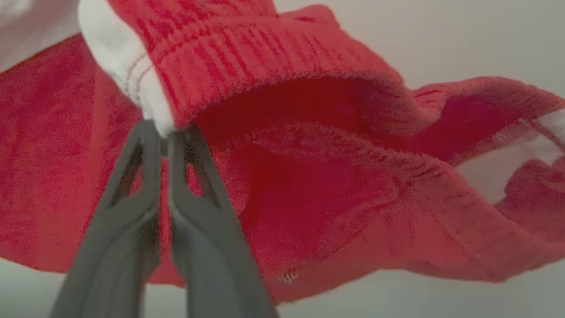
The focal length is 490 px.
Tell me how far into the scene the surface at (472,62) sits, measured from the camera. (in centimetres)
approx. 30.3 centimetres
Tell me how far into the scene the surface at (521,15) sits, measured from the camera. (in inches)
approx. 11.1 inches
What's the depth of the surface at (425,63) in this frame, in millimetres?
approx. 310 millimetres
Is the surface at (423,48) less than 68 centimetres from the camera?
yes
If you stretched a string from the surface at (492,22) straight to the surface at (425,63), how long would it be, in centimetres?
approx. 4.2 centimetres
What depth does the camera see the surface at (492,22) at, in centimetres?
approx. 28.8 centimetres
